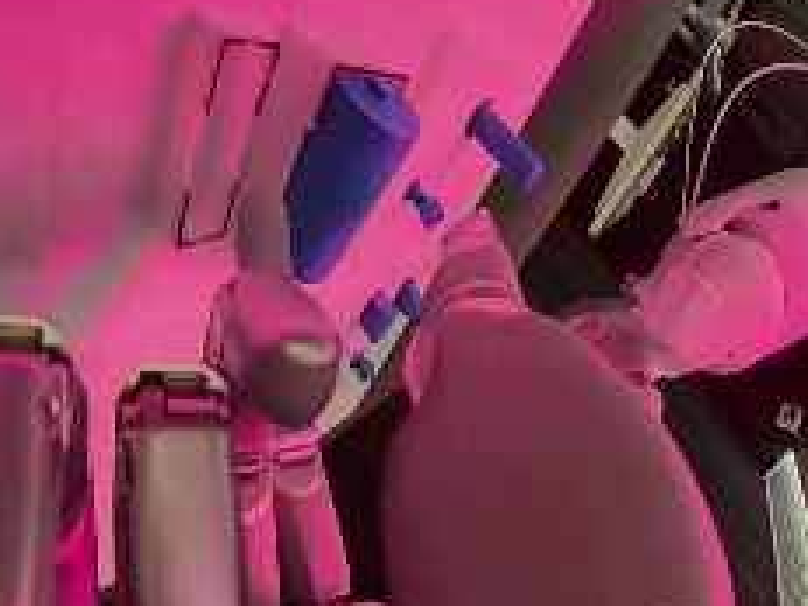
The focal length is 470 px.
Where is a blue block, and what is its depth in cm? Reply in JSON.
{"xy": [351, 162], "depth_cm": 13.7}
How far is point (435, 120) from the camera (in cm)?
20.6
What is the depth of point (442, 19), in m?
0.171
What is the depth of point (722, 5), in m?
0.912
